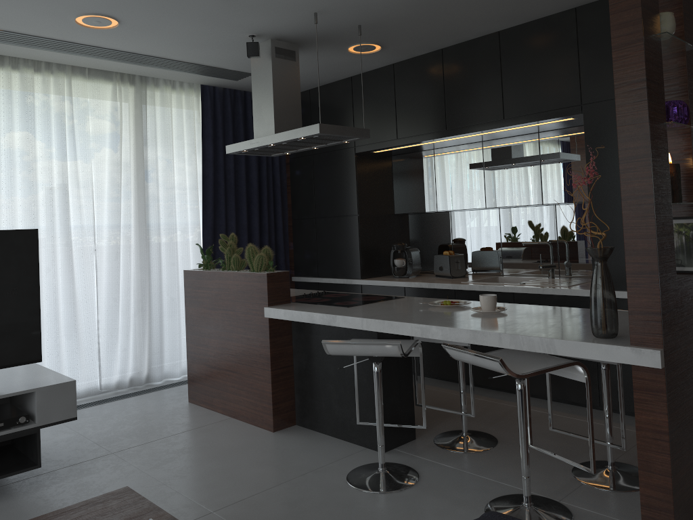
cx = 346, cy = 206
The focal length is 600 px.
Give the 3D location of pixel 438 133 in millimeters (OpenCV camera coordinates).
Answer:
(710, -560, 4592)

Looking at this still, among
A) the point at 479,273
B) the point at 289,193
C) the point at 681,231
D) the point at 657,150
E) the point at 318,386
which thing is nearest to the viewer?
the point at 657,150

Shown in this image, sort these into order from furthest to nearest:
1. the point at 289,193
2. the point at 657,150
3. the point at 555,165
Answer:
the point at 289,193 > the point at 555,165 > the point at 657,150

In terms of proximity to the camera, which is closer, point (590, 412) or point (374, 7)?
point (590, 412)

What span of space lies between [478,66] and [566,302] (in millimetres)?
1768

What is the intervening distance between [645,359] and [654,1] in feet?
4.17

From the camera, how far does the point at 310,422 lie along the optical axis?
11.9 ft

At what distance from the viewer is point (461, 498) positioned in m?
2.64

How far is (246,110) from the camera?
5711 millimetres

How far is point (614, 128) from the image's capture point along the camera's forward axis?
11.9 feet

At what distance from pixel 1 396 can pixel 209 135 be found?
9.79 feet

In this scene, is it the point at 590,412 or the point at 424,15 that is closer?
the point at 590,412

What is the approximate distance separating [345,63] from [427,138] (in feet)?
3.03

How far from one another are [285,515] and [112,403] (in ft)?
7.78

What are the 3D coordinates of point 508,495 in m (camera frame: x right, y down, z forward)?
(0.71, 1.27, 2.63)

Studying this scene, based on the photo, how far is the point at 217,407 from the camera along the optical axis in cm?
408

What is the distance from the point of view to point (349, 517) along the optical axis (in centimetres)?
252

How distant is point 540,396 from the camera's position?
4.05 m

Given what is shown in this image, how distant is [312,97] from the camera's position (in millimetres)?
5664

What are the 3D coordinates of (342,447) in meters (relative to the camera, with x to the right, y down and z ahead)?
(-0.02, 1.34, 3.33)

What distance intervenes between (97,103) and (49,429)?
95.9 inches

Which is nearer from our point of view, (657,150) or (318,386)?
(657,150)

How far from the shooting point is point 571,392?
3.84m
